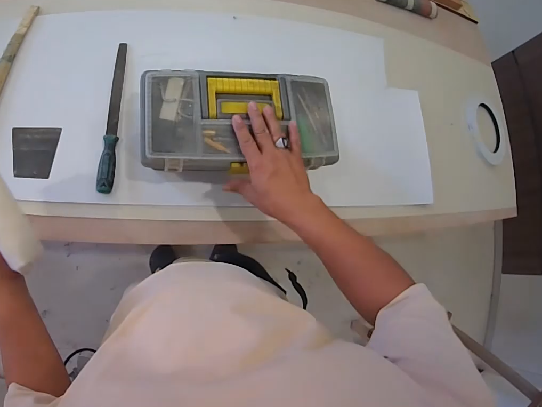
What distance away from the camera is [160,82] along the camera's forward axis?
17.77 inches

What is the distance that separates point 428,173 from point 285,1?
0.536 m

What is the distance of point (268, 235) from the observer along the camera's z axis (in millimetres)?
628

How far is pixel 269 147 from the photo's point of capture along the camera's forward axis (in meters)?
0.468

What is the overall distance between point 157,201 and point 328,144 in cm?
31.0

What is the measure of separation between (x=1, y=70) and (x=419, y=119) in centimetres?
98.0

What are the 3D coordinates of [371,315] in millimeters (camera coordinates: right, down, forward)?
(140, 145, 405)

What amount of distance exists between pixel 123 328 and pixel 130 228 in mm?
269

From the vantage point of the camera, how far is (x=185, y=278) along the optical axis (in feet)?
1.269

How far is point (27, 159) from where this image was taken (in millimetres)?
474

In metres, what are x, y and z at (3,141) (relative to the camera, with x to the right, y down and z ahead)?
(-0.498, -0.112, 0.459)

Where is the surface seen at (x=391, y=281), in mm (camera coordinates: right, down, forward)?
(162, 100, 402)

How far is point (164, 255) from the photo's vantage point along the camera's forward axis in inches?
50.89

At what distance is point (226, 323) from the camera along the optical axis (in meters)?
0.314

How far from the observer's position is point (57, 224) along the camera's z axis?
493 mm

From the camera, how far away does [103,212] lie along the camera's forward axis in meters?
0.519

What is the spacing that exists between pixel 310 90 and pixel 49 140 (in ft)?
1.572
